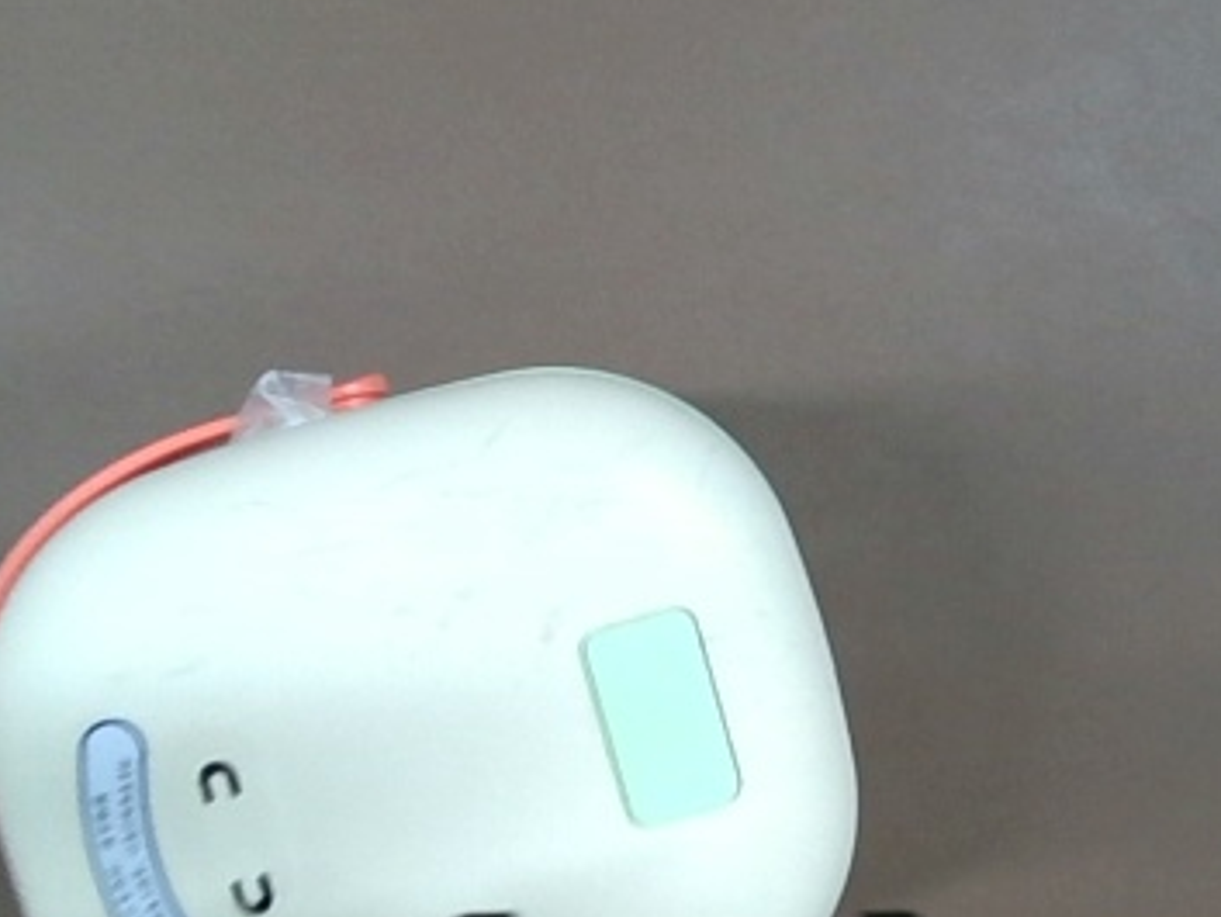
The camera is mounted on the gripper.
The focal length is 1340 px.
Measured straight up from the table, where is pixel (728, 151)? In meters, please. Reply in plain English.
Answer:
Relative to the table, the height of pixel (728, 151) is 0.000 m.
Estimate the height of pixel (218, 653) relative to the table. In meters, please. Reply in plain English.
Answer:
Measured up from the table, pixel (218, 653) is at 0.180 m.
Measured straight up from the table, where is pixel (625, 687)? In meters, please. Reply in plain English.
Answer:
Pixel (625, 687) is 0.181 m above the table.
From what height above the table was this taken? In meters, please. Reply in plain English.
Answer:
The camera is 0.467 m above the table.
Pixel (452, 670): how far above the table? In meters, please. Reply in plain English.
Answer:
Measured up from the table, pixel (452, 670) is at 0.182 m.
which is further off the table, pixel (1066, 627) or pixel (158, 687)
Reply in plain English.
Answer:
Of pixel (1066, 627) and pixel (158, 687), pixel (158, 687) is higher.
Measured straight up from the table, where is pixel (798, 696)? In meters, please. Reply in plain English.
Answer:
Pixel (798, 696) is 0.172 m above the table.
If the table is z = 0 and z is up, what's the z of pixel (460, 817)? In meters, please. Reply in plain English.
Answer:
Measured up from the table, pixel (460, 817) is at 0.182 m.
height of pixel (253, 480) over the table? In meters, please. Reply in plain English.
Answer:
Relative to the table, the height of pixel (253, 480) is 0.171 m.
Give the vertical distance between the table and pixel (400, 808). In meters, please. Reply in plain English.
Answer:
Measured up from the table, pixel (400, 808) is at 0.182 m.
